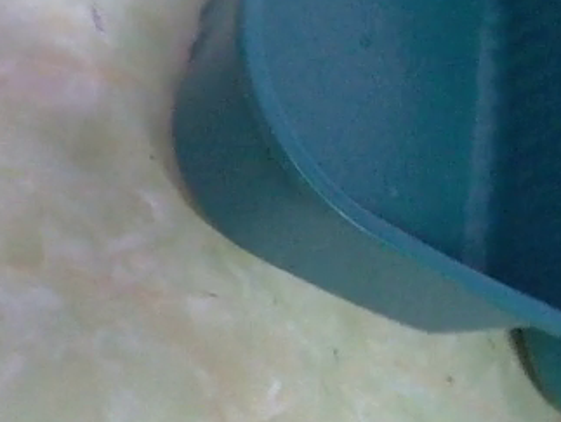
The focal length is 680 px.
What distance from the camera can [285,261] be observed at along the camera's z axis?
0.690ft

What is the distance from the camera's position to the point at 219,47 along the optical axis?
0.586ft

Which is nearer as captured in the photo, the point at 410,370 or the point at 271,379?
the point at 271,379

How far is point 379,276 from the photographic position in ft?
0.646

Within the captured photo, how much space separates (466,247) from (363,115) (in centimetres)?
6.6

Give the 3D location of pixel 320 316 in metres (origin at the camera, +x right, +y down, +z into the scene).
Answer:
(0.013, 0.036, 0.234)

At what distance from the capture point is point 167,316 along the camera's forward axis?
0.200 metres

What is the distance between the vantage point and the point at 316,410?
222mm

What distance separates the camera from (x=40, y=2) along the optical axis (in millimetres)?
206

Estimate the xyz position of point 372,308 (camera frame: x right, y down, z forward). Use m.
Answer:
(0.030, 0.032, 0.232)

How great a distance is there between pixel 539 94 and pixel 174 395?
0.201 metres

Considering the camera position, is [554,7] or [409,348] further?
[554,7]

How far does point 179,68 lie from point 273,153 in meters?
0.084

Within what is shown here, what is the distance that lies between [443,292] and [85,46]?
0.427ft

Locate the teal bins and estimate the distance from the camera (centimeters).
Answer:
(438, 68), 30.6 centimeters

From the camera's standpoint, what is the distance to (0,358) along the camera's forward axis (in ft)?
0.551

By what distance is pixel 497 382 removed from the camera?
27.5cm
